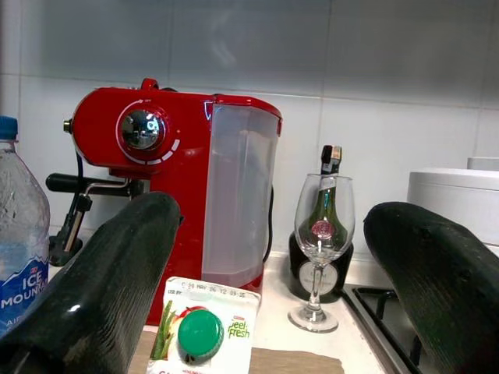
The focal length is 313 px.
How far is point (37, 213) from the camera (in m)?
0.17
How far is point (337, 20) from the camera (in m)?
0.56
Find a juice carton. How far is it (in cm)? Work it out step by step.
Location: (204, 336)
Edges: (160, 325), (251, 339)
Apparent span = √((251 − 160)² + (339 − 325)²) = 92 px
Actual span ≈ 6.3 cm
Distance from the camera = focal length × actual span ÷ apparent span = 313 × 6.3 ÷ 92 = 21.4 cm
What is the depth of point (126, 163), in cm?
36.2
